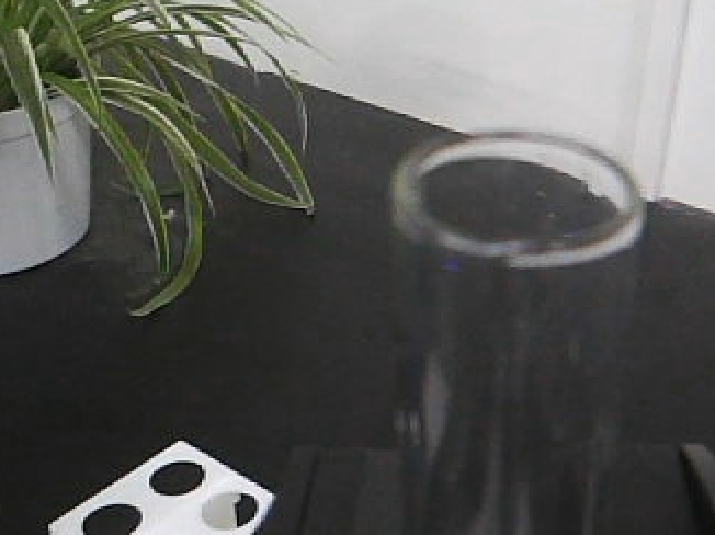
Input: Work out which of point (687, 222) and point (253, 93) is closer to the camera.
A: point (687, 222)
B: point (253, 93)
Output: A
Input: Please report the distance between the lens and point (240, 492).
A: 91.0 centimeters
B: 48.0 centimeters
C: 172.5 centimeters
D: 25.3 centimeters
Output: B
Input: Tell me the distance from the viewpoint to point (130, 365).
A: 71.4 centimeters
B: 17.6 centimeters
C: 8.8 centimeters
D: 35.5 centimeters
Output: A
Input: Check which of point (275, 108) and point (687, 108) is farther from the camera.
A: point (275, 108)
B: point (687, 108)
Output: A
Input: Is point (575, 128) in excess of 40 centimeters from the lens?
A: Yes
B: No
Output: A
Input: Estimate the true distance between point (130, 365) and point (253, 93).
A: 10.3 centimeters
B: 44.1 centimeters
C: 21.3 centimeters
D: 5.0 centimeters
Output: B
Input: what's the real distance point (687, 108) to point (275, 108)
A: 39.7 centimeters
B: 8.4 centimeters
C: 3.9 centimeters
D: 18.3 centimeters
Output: A
